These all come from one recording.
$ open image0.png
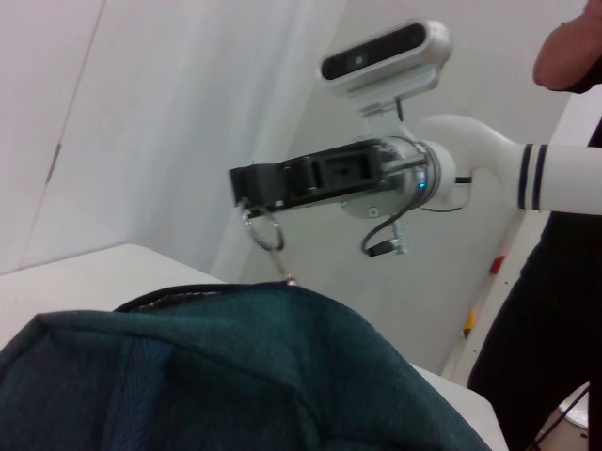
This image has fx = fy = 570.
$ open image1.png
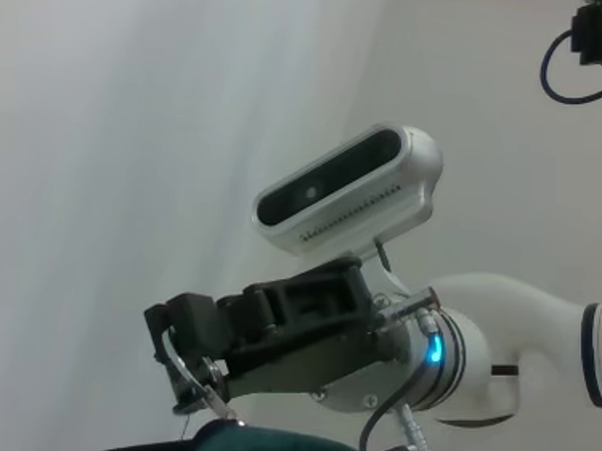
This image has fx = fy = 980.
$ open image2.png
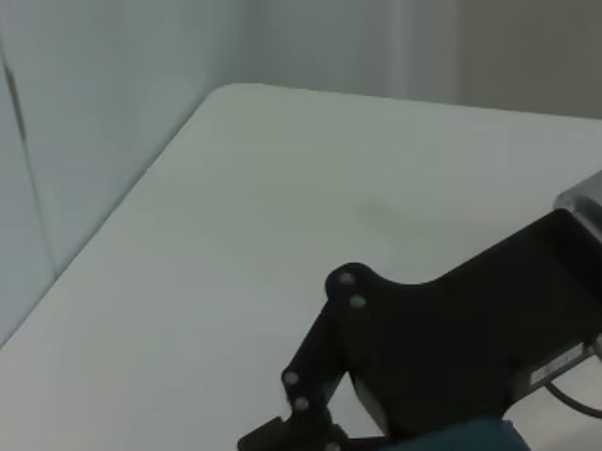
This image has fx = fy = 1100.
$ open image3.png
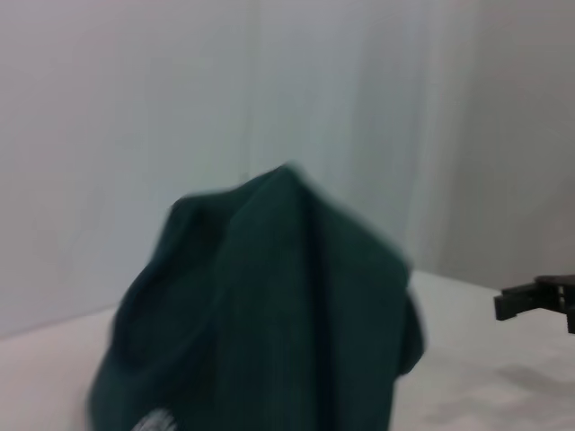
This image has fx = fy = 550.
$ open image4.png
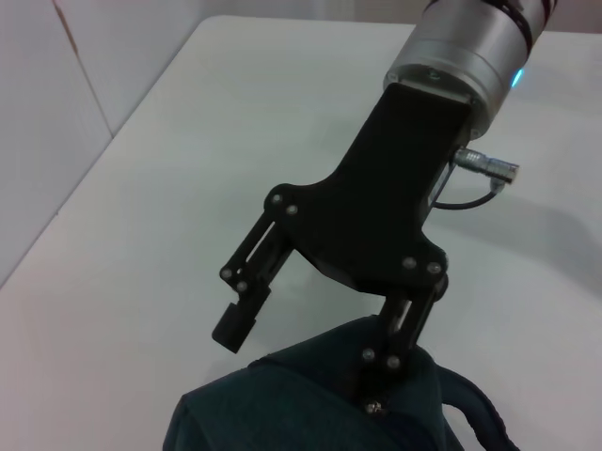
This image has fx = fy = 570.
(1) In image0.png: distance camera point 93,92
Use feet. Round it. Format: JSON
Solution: {"result_ft": 2}
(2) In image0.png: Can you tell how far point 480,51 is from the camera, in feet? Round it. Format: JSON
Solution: {"result_ft": 5}
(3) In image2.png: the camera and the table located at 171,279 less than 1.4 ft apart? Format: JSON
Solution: {"result": false}
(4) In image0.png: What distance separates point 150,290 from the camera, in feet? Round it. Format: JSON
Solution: {"result_ft": 2}
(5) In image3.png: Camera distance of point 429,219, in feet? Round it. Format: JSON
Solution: {"result_ft": 5}
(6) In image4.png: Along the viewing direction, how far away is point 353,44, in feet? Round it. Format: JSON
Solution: {"result_ft": 2}
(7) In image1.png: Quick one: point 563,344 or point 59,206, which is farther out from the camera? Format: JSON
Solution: {"result": "point 59,206"}
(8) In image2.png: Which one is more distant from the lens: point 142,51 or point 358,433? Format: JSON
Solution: {"result": "point 142,51"}
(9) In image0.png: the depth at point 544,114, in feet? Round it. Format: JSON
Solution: {"result_ft": 5}
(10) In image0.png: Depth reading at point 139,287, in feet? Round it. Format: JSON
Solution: {"result_ft": 2}
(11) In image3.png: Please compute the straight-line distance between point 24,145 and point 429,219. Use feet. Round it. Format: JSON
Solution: {"result_ft": 4}
